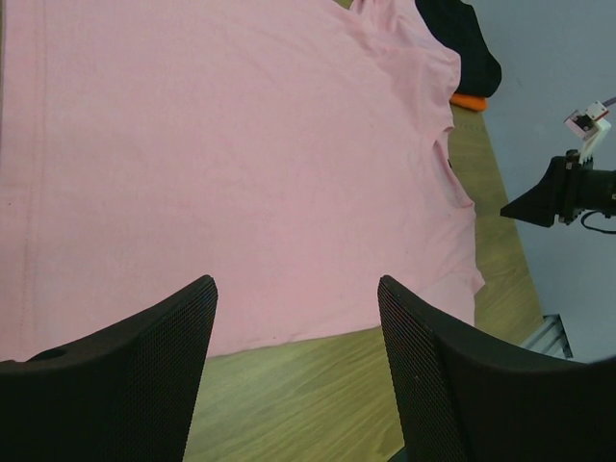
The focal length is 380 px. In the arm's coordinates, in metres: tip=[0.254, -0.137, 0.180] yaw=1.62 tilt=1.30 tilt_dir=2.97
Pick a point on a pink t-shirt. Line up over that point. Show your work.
Pink t-shirt: pixel (255, 144)
Spot straight below the gripper: (151, 318)
Offset right in the picture ≈ 0.077 m
Offset up in the picture ≈ 0.177 m
Picture right, in the arm's axes = (cos(yaw), sin(yaw)) = (cos(1.62), sin(1.62)) = (-0.049, 0.999)
Picture up, in the arm's axes = (-sin(yaw), cos(yaw)) = (-0.999, -0.049)
Move = offset right × picture right + offset up × picture up = 0.077 × (-0.049, 0.999) + 0.177 × (-0.999, -0.049) = (-0.181, 0.068) m
New position = tip + move = (0.254, -0.137) + (-0.181, 0.068) = (0.073, -0.069) m
Length of the move = √((-0.181)² + 0.068²) = 0.193 m
Already lined up (within 0.02 m)? 0.193 ≥ 0.02, so no
